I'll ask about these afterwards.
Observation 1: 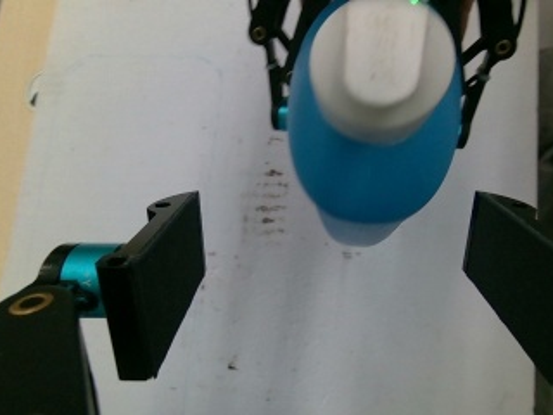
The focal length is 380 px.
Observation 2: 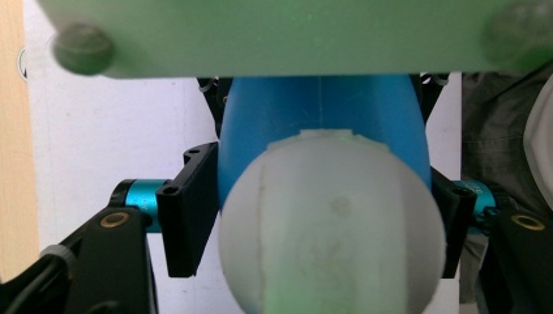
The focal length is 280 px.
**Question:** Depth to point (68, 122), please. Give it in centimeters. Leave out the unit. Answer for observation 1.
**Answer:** 40.6

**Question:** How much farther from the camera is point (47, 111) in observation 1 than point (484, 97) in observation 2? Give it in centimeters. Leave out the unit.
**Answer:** 5.9

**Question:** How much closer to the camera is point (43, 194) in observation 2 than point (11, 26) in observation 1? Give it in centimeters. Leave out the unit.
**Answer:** 10.0

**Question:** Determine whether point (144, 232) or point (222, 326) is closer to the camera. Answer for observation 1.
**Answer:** point (144, 232)

